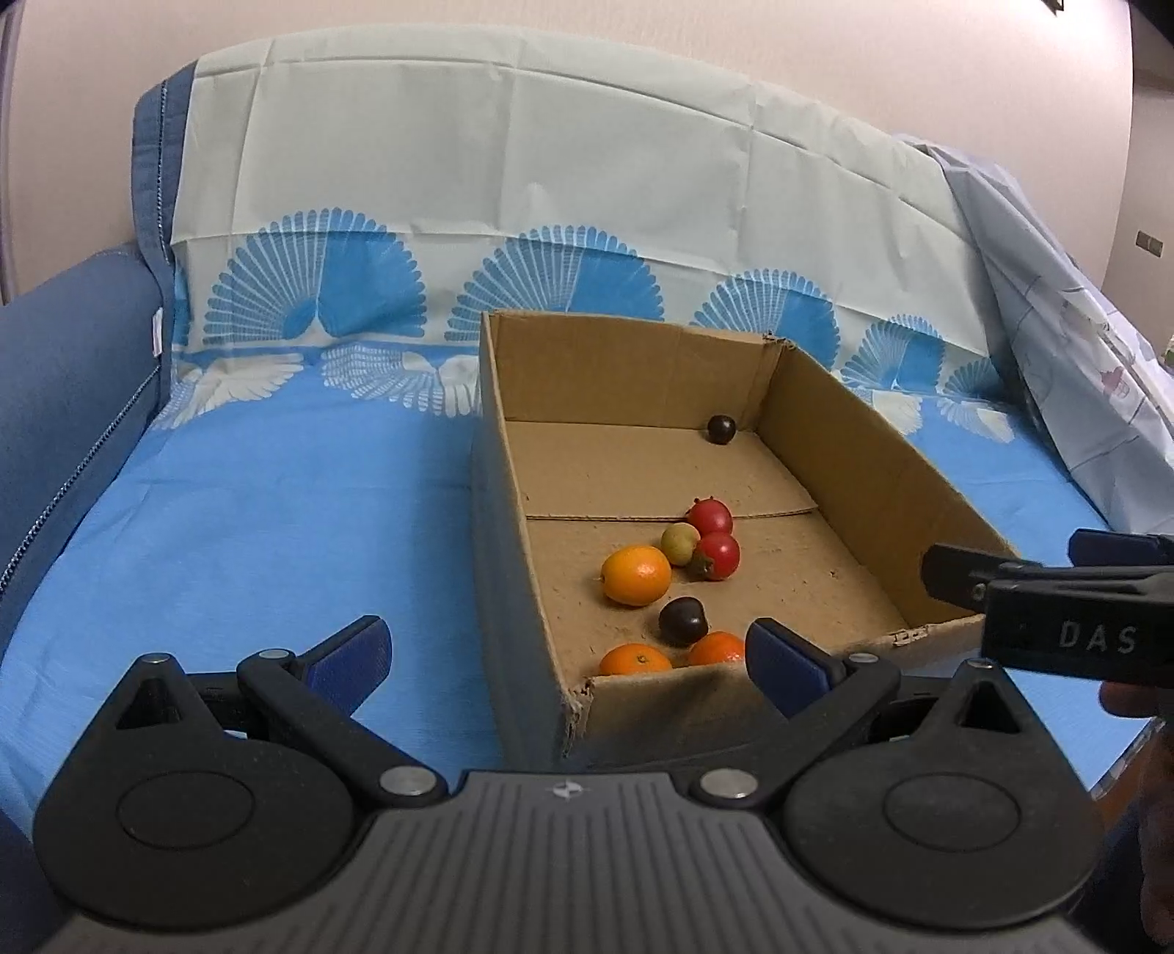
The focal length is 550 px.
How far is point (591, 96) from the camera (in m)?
0.540
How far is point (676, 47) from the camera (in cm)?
62.5
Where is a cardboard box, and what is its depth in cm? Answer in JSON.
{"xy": [593, 452], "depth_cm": 46.6}
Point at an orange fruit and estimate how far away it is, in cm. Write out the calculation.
Position in the image: (637, 574)
Endpoints: (601, 576), (671, 576)
Apparent size = 671 - 601 = 70 px
Actual size ≈ 4.2 cm
Distance = focal length * actual size / apparent size = 550 * 4.2 / 70 = 33.0 cm
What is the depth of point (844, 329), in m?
0.753
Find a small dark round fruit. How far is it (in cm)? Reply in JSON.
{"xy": [719, 428], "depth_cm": 50.0}
